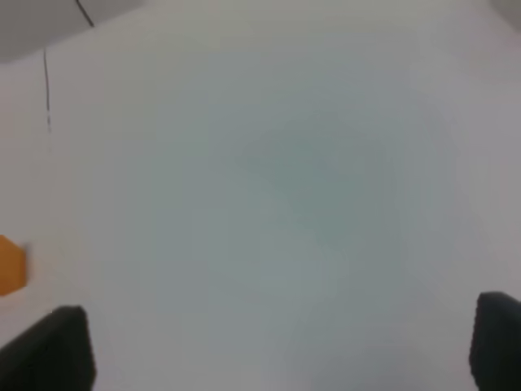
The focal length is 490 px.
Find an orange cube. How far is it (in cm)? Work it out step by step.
Pixel: (13, 273)
Edges: (13, 243), (13, 291)
Size in the image = 291 - 243 = 48 px
True size ≈ 3.6 cm
Distance from the camera = focal length · true size / size in the image = 490 · 3.6 / 48 = 36.8 cm
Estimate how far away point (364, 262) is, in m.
0.348
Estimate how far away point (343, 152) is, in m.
0.409
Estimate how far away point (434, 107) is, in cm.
43.2
